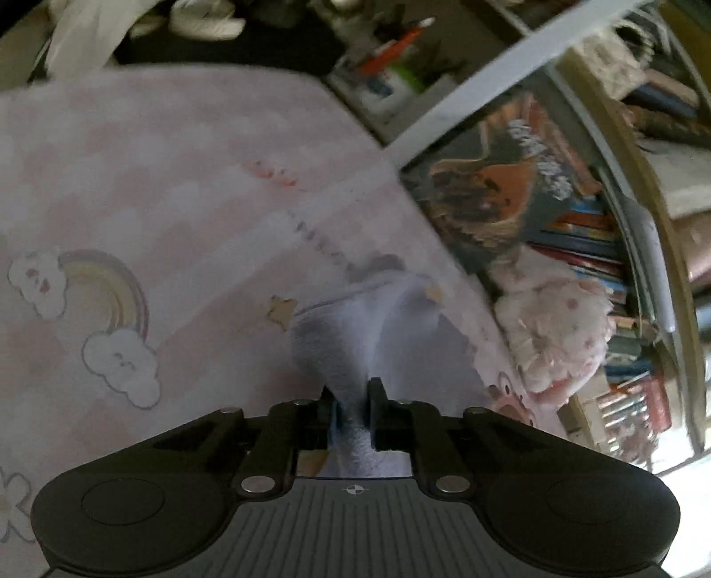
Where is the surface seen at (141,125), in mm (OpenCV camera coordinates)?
(-158, -133, 179)

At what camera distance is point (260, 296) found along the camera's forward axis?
20.0 centimetres

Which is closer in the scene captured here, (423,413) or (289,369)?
(423,413)

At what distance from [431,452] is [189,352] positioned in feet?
0.430

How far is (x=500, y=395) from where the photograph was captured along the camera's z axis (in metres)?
0.376

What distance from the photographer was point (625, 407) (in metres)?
0.528

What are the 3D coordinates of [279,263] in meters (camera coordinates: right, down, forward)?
(-0.053, -0.029, 0.223)

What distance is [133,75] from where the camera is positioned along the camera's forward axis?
0.186 metres

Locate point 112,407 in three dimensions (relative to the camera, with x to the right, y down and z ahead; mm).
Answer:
(-109, 45, 114)

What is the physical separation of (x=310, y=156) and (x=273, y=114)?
0.066 metres

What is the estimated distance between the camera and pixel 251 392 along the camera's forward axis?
16.9cm

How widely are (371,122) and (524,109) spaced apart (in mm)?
251

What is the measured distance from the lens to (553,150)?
0.351m

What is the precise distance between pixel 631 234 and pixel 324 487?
56.8cm

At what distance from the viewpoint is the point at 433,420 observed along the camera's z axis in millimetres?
92

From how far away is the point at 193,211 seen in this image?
18.8 cm

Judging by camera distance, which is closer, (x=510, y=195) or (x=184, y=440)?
(x=184, y=440)

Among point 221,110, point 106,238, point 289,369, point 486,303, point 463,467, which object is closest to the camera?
point 463,467

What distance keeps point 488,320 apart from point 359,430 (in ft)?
1.216

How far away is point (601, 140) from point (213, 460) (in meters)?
0.642

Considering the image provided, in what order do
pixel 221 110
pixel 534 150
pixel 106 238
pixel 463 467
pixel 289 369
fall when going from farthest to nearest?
pixel 534 150, pixel 221 110, pixel 289 369, pixel 106 238, pixel 463 467

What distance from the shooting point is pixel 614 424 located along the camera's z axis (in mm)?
549

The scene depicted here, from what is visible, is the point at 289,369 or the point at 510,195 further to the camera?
the point at 510,195
